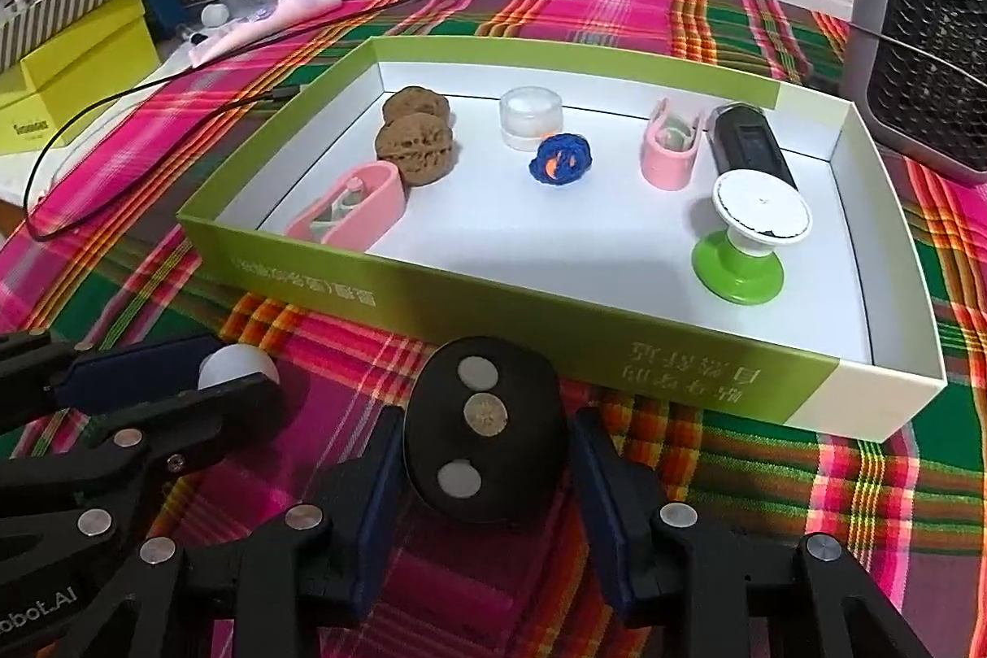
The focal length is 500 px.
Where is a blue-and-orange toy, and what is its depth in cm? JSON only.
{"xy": [562, 159], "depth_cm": 18.1}
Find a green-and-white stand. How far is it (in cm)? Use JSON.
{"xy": [765, 214], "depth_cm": 12.9}
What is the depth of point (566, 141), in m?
0.18
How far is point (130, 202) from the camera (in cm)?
22.9
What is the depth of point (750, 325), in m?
0.14
